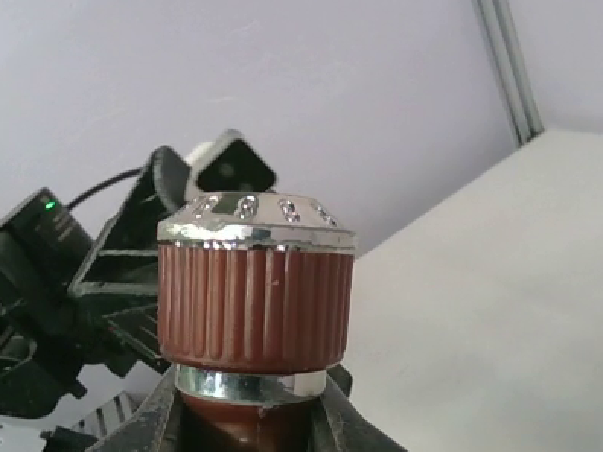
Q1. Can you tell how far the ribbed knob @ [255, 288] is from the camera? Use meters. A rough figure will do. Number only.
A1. 0.11

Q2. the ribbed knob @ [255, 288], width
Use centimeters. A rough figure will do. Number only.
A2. 4

